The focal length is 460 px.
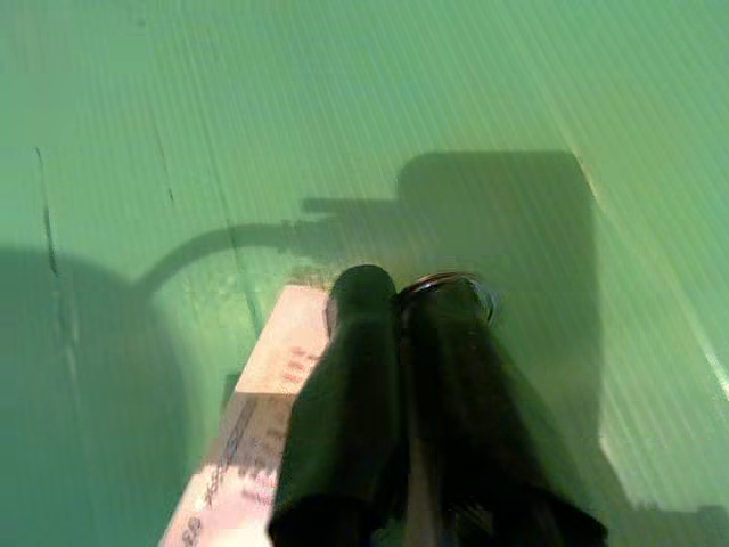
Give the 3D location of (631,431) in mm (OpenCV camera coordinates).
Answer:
(56, 34, 97)

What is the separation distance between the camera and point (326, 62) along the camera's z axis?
13.4cm

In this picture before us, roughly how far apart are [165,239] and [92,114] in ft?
0.175

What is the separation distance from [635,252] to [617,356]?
0.025 metres

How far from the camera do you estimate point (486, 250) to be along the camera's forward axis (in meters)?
0.114

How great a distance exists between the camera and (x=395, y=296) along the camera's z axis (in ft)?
0.348

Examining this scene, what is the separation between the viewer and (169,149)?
13.5 centimetres

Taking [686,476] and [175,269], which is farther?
[175,269]

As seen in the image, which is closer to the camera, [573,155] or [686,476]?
[686,476]

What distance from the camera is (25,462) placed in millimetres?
119

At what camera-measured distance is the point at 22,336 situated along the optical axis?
12.6 cm

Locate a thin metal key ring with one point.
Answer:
(474,286)

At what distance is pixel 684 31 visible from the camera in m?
0.119

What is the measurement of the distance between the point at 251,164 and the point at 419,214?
4.9 cm

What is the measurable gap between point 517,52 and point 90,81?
132mm

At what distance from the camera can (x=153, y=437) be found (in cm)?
11.5

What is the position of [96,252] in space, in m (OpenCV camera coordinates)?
(-0.076, -0.004, 0.130)
